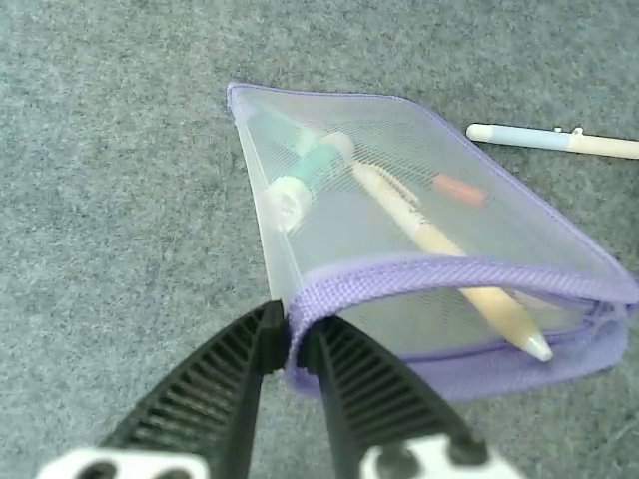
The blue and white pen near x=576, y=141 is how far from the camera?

about 31.7 cm

